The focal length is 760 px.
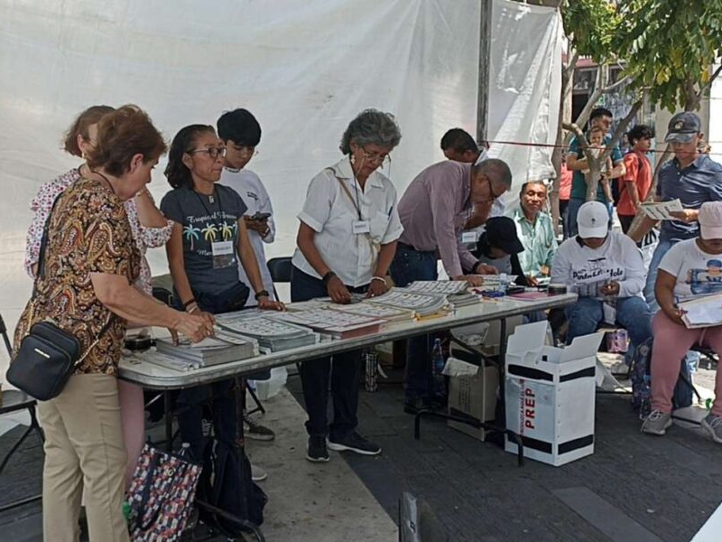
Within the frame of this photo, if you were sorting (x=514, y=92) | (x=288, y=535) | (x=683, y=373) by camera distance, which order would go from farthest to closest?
(x=514, y=92), (x=683, y=373), (x=288, y=535)

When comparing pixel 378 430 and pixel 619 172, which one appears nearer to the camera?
pixel 378 430

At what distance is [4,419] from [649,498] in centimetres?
320

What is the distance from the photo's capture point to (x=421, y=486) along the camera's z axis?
10.9ft

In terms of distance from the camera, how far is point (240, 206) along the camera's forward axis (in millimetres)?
3130

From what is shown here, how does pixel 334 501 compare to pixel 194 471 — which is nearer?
pixel 194 471

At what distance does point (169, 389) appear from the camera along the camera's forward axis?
2.26 m

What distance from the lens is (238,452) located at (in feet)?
9.01

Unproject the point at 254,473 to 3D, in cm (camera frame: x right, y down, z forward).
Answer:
(-47, 90, 337)

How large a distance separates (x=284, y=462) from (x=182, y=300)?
3.67ft

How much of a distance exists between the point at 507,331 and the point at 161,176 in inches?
84.9

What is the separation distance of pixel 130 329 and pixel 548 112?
3976mm

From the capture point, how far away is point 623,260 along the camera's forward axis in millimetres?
4450

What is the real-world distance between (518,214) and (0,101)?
11.0ft

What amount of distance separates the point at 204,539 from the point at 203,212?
1.22 metres

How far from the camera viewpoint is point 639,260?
4.47 metres

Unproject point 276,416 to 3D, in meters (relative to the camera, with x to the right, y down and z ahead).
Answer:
(-0.48, 0.82, 4.30)

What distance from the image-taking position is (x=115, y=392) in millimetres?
2280

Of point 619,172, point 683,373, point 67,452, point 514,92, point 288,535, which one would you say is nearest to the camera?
point 67,452

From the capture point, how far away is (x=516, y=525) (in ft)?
9.79

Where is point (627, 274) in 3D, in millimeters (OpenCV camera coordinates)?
(1538, 18, 4434)

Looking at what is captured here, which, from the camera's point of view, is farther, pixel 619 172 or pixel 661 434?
pixel 619 172

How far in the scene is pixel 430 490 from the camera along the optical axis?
3289 millimetres
